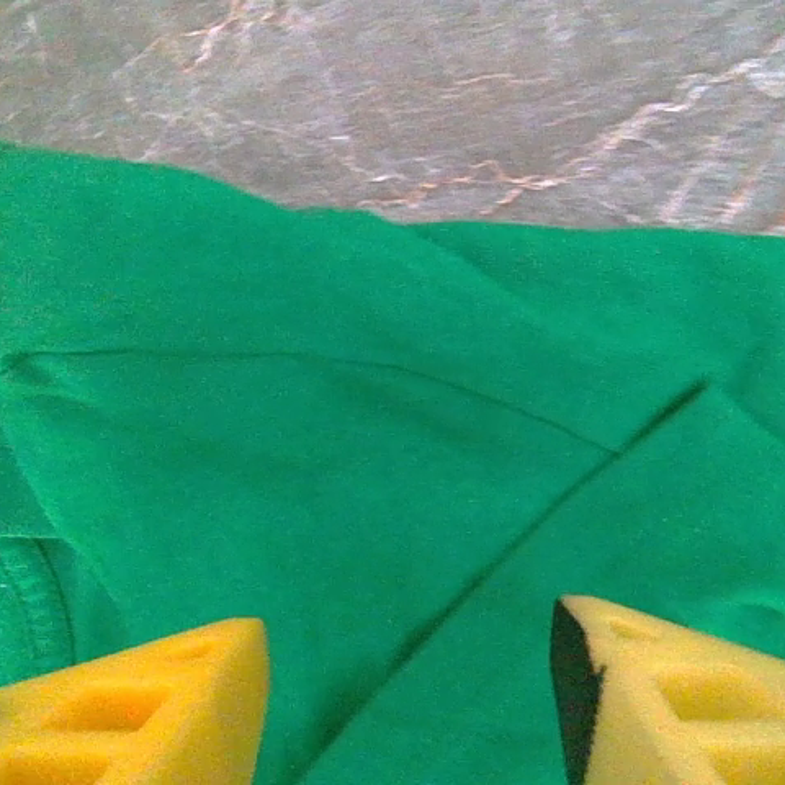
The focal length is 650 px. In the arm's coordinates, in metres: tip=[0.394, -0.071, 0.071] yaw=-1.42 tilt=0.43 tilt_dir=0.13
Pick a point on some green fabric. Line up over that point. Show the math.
Green fabric: pixel (362, 432)
Going straight down, the gripper lands at: (407, 543)
Offset right in the image ≈ -0.009 m
Offset up in the image ≈ 0.026 m
Image right, in the arm's axes = (cos(yaw), sin(yaw)) = (cos(-1.42), sin(-1.42)) = (0.150, -0.989)
Image up, in the arm's axes = (-sin(yaw), cos(yaw)) = (0.989, 0.150)
Move = offset right * image right + offset up * image up = -0.009 * (0.150, -0.989) + 0.026 * (0.989, 0.150) = (0.024, 0.013) m
Target = tip + move = (0.394, -0.071) + (0.024, 0.013) = (0.418, -0.058) m
Length of the move = sqrt(0.024^2 + 0.013^2) = 0.027 m
Lined up already (within 0.02 m)? 0.027 >= 0.02, so no
